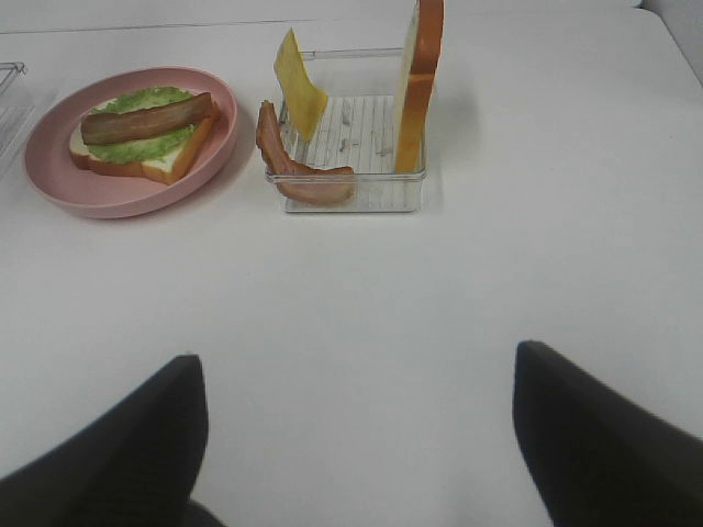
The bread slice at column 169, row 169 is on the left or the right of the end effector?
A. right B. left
B.
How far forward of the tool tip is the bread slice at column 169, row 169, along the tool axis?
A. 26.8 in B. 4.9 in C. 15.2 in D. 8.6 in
C.
